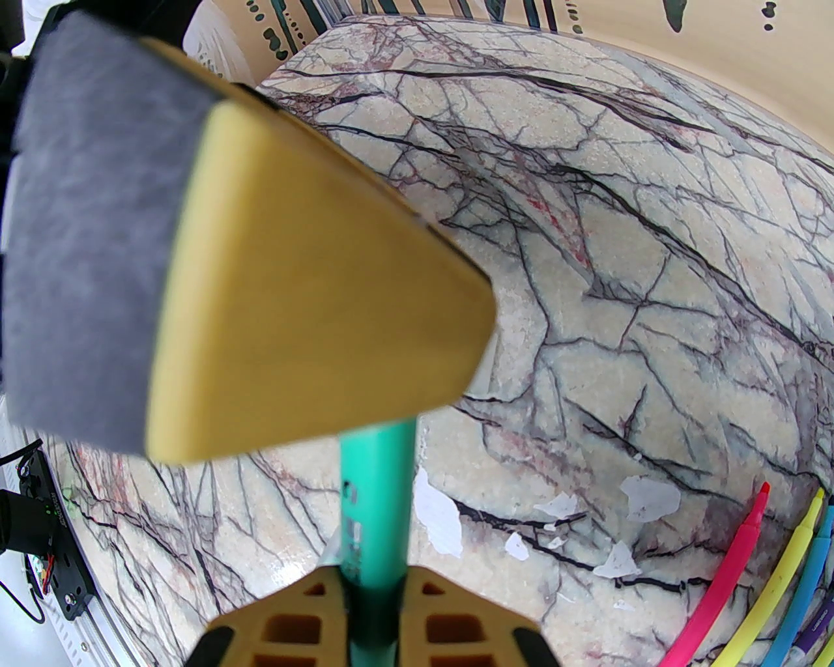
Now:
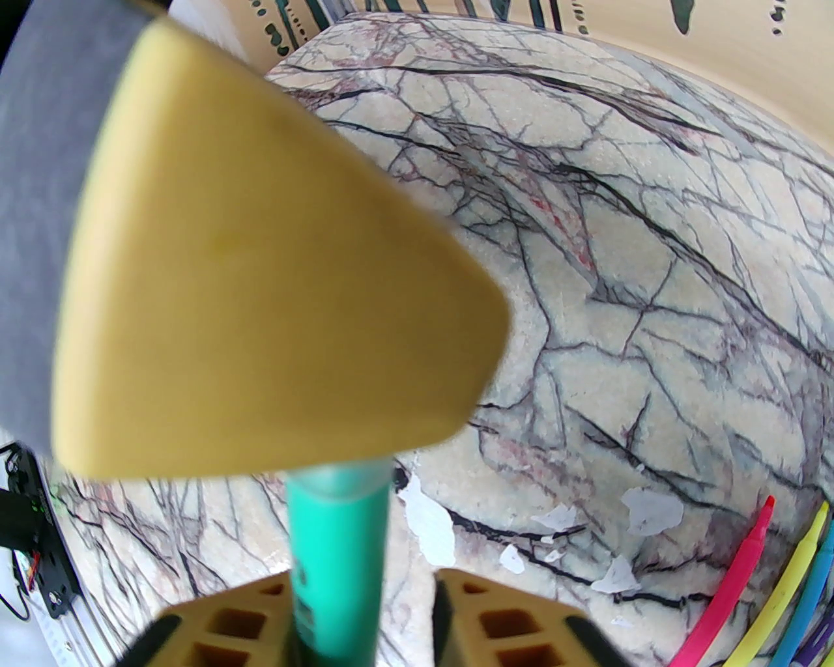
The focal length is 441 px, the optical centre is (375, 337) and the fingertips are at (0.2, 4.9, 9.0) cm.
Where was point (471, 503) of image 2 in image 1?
[476, 494]
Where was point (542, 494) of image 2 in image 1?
[544, 484]
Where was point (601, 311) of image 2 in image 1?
[598, 307]
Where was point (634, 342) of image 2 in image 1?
[630, 336]
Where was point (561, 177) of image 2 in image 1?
[558, 177]
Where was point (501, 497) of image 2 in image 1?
[505, 487]
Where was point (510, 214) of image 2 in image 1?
[508, 215]
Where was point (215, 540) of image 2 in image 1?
[229, 536]
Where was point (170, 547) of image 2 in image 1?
[185, 545]
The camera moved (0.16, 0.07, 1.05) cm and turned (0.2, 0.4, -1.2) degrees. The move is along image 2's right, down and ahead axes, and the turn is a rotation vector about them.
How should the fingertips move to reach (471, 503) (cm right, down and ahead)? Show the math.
Match in image 1: (476, 494)
Lens distortion: small
With the camera's turn undone = (476, 494) rotated by (-0.2, -0.4, 1.2) degrees = (470, 498)
Disparity in y = 498 - 503 = -5 px, too small to triangulate
Depth: about 20.3 cm
Right of the camera: about 4.8 cm
Down from the camera: about 8.3 cm
From the fingertips = (right, down, depth) - fingertips = (4.8, 8.3, 20.3) - (0.2, 4.9, 9.0) = (4.6, 3.4, 11.3) cm
Is that point where the fingertips would close? no
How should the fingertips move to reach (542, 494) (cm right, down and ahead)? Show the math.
Match in image 1: (544, 484)
Lens distortion: small
With the camera's turn undone = (544, 484) rotated by (-0.2, -0.4, 1.2) degrees = (538, 489)
Disparity in y = 489 - 494 = -5 px, too small to triangulate
Depth: about 19.2 cm
Right of the camera: about 8.1 cm
Down from the camera: about 7.7 cm
From the fingertips = (right, down, depth) - fingertips = (8.1, 7.7, 19.2) - (0.2, 4.9, 9.0) = (7.9, 2.8, 10.2) cm
Is that point where the fingertips would close? no
